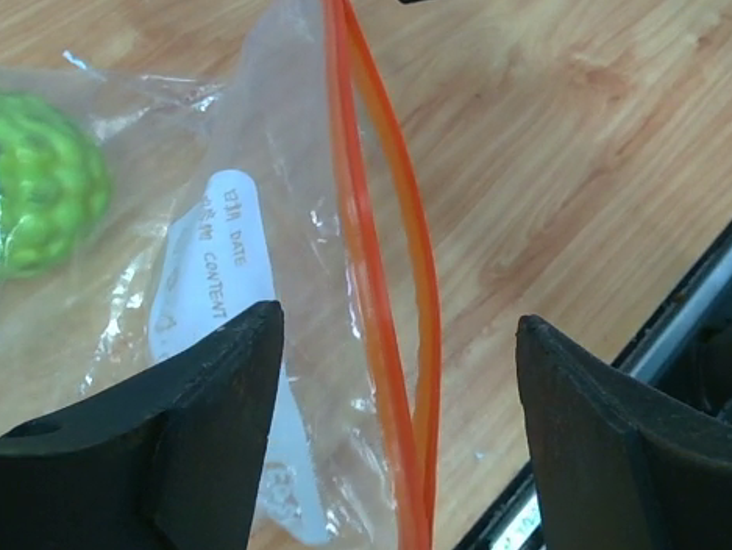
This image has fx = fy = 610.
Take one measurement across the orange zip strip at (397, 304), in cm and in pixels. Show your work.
Real size ≈ 20.8 cm
Edge pixels: (350, 3), (432, 522)
Apparent size = √((432 - 350)² + (522 - 3)²) = 525 px
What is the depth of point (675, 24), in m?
0.386
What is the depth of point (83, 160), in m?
0.238
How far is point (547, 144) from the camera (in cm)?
34.3
